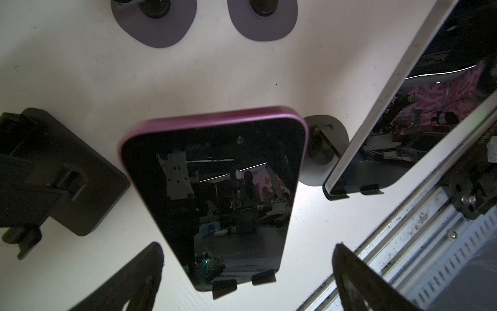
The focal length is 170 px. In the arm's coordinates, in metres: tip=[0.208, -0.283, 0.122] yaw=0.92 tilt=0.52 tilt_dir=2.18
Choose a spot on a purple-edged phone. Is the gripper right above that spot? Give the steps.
Purple-edged phone: at (213, 167)
Spot straight below the gripper: (244, 241)
Error right in the picture ≈ -0.018 m
Error up in the picture ≈ 0.045 m
Picture right, in the arm's axes = (cos(yaw), sin(yaw)) = (cos(0.92), sin(0.92)) = (0.606, 0.796)
Picture up, in the arm's axes = (-sin(yaw), cos(yaw)) = (-0.796, 0.606)
Move = error right * picture right + error up * picture up = -0.018 * (0.606, 0.796) + 0.045 * (-0.796, 0.606) = (-0.047, 0.013) m
Goal = tip + move = (0.208, -0.283) + (-0.047, 0.013) = (0.161, -0.270) m
Distance to move = sqrt((-0.047)^2 + 0.013^2) = 0.049 m
Lined up (within 0.02 m)? 0.049 >= 0.02, so no
